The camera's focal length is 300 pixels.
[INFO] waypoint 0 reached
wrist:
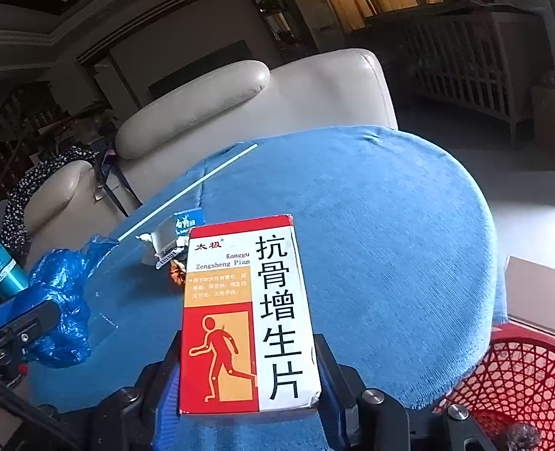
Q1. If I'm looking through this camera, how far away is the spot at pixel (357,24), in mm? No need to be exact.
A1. 3355 mm.

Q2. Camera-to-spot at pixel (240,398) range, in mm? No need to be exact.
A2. 78 mm.

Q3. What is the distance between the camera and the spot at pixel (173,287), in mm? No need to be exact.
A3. 404 mm.

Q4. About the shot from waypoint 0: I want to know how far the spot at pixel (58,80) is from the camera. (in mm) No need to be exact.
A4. 3515 mm.

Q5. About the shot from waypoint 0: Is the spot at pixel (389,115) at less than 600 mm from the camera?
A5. Nope.

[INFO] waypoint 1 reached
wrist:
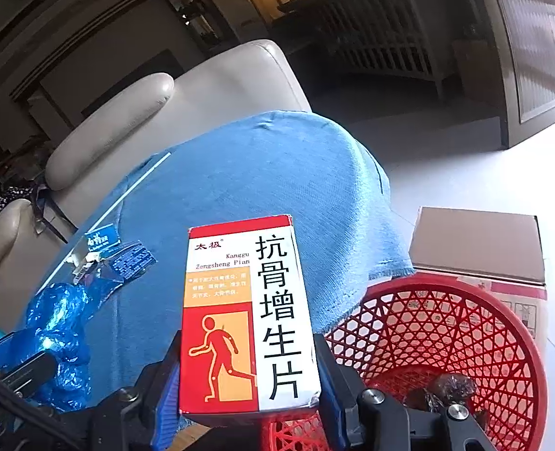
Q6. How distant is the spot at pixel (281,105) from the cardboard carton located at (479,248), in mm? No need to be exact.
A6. 752 mm.

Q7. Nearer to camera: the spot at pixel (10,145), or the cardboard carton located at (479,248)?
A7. The cardboard carton located at (479,248).

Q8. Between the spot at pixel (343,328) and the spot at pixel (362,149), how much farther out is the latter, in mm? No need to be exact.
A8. 130 mm.

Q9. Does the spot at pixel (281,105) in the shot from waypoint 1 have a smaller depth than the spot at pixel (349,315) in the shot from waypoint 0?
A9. Nope.

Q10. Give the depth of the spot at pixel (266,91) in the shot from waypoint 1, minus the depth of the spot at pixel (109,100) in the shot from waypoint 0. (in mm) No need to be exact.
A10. -3057 mm.

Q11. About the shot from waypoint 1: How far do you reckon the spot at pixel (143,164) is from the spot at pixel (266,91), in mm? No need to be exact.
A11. 451 mm.

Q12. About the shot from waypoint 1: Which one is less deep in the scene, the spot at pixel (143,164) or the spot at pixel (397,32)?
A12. The spot at pixel (143,164).

